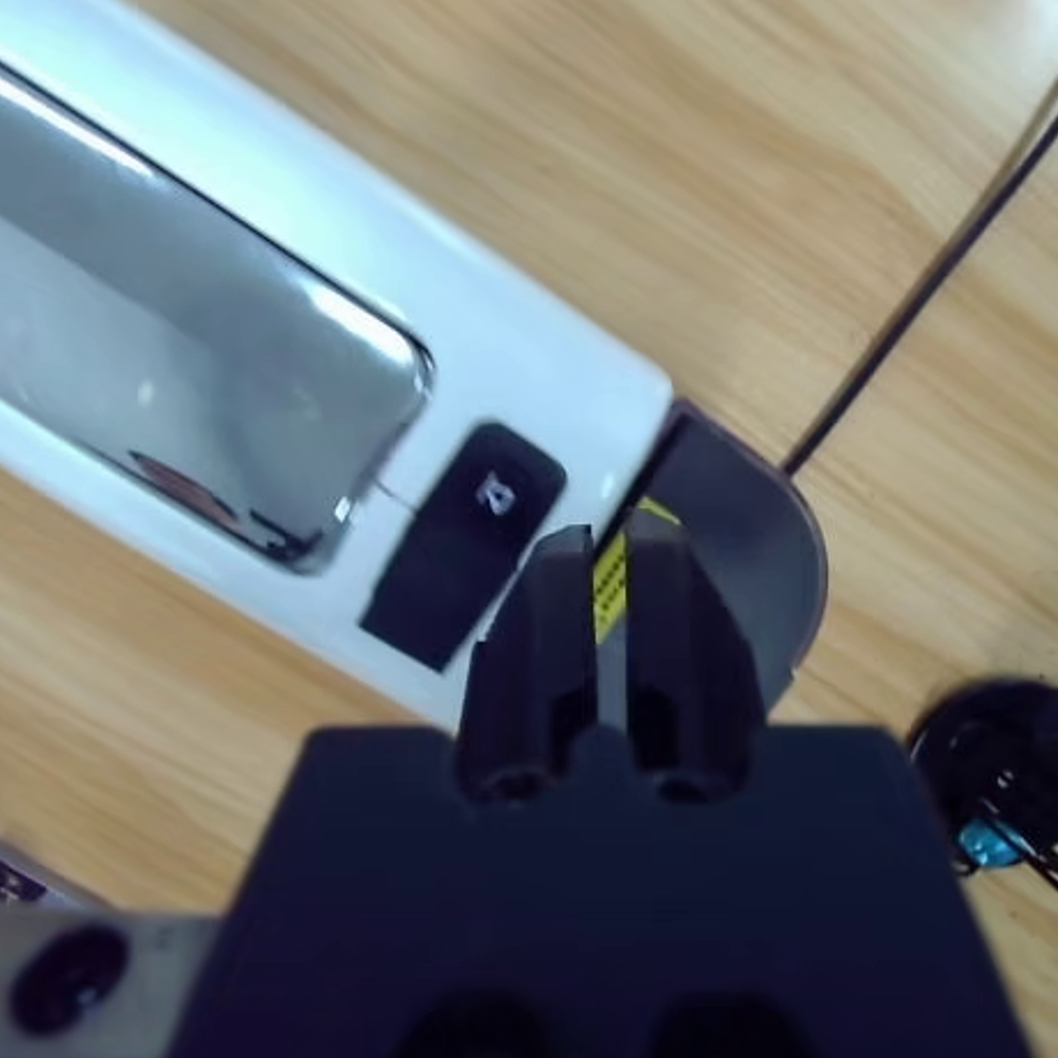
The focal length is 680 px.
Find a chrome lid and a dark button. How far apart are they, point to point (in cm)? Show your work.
Chrome lid: pixel (146, 353), depth: about 12.3 cm
Dark button: pixel (461, 537), depth: about 12.7 cm
Offset across the image: about 6.5 cm
Depth offset = 12.7 - 12.3 = 0.4 cm
Total distance = sqrt(offset across the image^2 + depth offset^2) = sqrt(6.5^2 + 0.4^2) = 6.5 cm
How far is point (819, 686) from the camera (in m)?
0.371
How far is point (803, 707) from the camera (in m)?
0.372
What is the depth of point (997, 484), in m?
0.355
